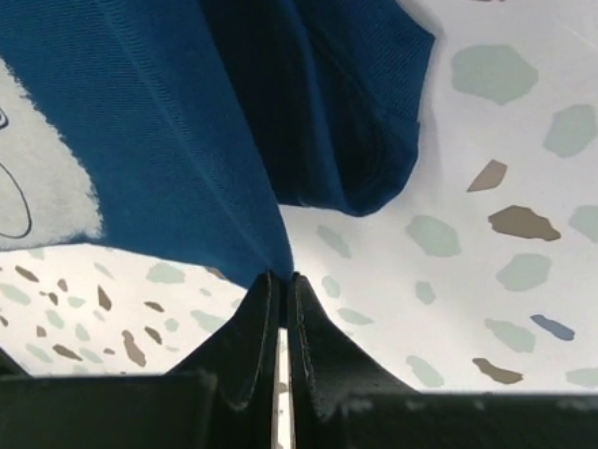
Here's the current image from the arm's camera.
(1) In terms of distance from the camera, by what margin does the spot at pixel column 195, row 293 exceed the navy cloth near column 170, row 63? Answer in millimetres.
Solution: 116 millimeters
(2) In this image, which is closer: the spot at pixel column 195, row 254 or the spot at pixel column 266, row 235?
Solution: the spot at pixel column 266, row 235
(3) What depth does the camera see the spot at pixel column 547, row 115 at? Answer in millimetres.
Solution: 139 millimeters
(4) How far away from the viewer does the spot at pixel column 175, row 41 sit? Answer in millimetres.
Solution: 123 millimeters
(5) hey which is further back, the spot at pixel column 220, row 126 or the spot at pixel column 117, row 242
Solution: the spot at pixel column 117, row 242
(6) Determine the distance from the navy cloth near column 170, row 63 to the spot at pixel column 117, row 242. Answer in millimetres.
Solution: 115 millimeters
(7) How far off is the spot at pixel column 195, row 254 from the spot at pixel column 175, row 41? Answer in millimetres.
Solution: 97 millimeters
